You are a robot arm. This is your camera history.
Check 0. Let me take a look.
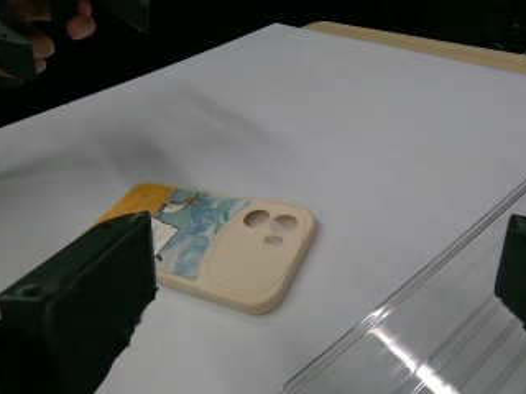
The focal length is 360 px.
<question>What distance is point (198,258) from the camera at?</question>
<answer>About 23.1 cm</answer>
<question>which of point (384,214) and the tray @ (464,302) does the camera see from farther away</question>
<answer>Point (384,214)</answer>
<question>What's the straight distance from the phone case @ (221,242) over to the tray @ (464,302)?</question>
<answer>About 14.7 cm</answer>
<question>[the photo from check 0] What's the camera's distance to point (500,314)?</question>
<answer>About 16.7 cm</answer>
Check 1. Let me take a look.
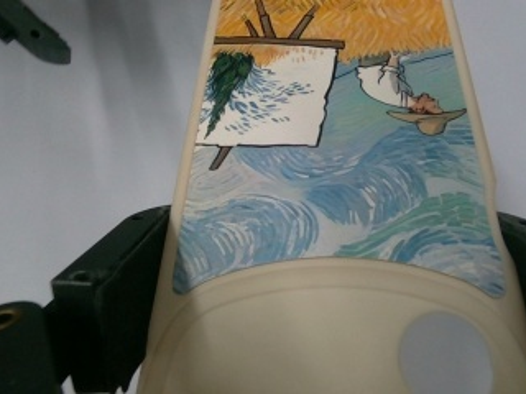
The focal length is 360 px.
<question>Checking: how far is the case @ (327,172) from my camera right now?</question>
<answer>About 7.5 cm</answer>
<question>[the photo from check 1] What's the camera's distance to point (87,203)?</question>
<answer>About 20.0 cm</answer>
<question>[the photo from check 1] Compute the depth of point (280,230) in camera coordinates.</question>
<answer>About 7.1 cm</answer>
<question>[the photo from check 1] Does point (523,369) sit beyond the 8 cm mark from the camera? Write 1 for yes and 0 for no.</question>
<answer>0</answer>
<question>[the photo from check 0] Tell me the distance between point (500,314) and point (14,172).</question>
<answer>About 45.8 cm</answer>
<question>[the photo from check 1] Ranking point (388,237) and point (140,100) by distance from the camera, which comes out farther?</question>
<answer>Point (140,100)</answer>
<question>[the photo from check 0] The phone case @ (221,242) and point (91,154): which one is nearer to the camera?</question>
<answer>The phone case @ (221,242)</answer>
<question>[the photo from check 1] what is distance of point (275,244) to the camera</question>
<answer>About 7.1 cm</answer>
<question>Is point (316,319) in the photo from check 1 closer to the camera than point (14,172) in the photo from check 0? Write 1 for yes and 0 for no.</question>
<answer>1</answer>
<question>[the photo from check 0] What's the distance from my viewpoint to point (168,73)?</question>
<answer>About 53.7 cm</answer>
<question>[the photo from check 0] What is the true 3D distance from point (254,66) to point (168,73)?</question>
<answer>About 13.9 cm</answer>
